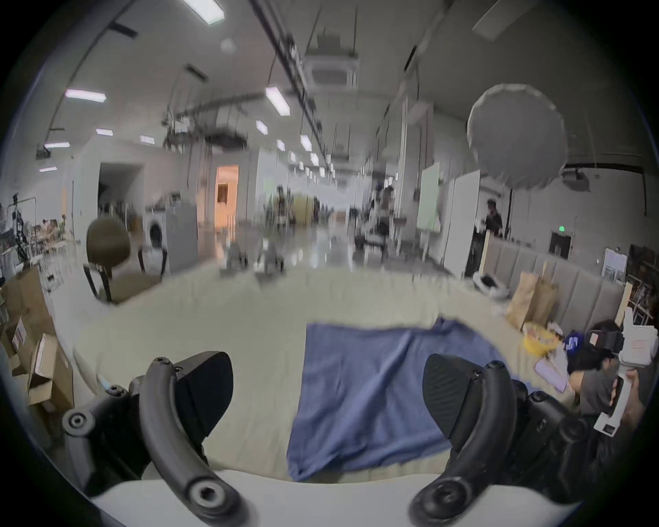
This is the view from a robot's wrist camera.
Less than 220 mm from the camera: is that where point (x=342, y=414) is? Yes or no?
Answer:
No
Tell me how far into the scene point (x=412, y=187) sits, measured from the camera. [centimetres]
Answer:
535.1 cm or so.
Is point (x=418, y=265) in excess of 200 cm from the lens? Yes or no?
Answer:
Yes
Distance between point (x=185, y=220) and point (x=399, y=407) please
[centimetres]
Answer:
Estimated: 276.8 cm.
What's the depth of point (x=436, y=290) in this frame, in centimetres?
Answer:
About 100.5 cm.
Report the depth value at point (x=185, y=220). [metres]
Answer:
Somewhere near 2.028 m.
